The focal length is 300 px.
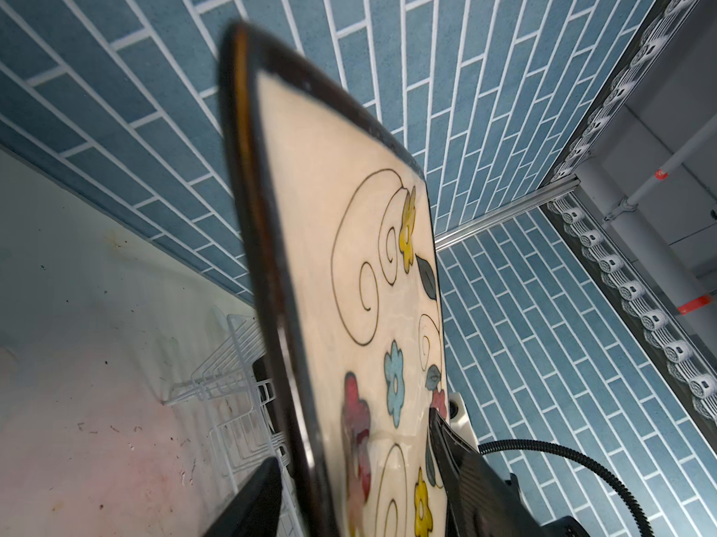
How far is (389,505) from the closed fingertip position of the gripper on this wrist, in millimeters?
30

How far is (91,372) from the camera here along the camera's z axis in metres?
0.285

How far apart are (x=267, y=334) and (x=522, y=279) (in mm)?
881

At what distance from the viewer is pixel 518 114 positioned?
0.571 meters

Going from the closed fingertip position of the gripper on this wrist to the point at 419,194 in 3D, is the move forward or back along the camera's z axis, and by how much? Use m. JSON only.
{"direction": "forward", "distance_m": 0.098}

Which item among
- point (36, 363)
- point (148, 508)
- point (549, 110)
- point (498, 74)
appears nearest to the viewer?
point (36, 363)

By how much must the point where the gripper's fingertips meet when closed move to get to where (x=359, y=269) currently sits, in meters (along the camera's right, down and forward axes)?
(-0.003, -0.058, 0.003)

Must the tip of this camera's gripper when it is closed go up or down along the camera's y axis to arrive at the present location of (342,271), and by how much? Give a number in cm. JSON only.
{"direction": "up", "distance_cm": 5.7}

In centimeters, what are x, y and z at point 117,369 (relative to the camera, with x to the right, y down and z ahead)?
(-24.6, 9.7, 31.2)

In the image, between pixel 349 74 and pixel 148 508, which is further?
pixel 349 74

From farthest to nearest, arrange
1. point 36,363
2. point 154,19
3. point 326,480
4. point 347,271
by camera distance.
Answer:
point 154,19, point 36,363, point 347,271, point 326,480

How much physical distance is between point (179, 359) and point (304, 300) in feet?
1.386

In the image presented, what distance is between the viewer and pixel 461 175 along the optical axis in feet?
2.165

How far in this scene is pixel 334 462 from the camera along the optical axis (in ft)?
0.219

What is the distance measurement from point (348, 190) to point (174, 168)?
0.410m

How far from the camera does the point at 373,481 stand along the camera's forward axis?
94mm

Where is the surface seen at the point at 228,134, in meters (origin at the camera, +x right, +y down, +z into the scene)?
(-0.023, -0.022, 0.056)

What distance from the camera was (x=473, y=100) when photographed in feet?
1.648

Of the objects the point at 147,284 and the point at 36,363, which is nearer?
the point at 36,363

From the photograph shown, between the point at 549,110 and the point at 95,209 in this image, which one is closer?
the point at 95,209

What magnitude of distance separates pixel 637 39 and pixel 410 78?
0.438 meters

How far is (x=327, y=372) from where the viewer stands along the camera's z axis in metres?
0.069

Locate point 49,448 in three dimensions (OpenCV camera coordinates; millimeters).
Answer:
(-233, 126, 226)

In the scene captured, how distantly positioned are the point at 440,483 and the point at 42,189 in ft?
1.462

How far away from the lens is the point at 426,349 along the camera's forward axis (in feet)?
0.618

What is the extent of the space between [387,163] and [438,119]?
44.4 cm

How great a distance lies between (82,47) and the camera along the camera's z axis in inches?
11.46
